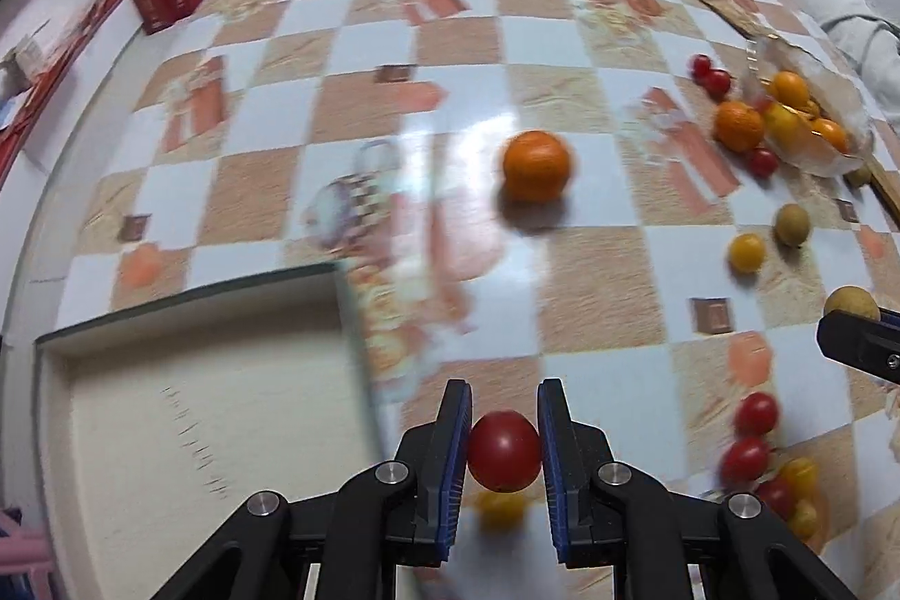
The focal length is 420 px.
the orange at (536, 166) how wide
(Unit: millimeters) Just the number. 36
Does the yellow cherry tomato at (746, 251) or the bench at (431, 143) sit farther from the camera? bench
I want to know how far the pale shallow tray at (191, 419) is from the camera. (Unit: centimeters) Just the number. 15.6
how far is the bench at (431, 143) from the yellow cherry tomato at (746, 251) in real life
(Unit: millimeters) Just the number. 187
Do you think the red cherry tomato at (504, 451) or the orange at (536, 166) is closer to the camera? red cherry tomato
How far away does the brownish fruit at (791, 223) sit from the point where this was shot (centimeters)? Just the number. 21.1
